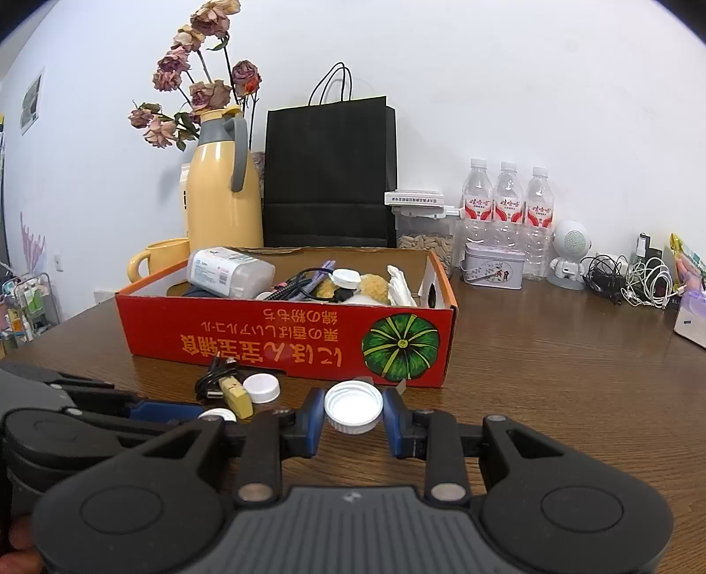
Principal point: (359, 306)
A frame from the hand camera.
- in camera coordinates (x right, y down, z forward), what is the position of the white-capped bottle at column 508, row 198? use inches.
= (11.7, -9.0, 21.5)
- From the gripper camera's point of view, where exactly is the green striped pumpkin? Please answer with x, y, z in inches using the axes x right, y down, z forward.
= (1.4, 0.8, 9.8)
